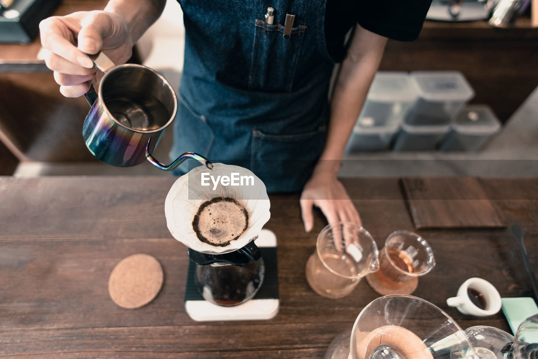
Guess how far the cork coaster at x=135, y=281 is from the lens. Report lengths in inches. 20.7
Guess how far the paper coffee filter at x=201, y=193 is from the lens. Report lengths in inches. 17.6
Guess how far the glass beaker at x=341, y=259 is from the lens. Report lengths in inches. 22.2
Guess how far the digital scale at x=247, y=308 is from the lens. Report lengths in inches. 19.9
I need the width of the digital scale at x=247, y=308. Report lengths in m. 0.135
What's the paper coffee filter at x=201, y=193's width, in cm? 12.1
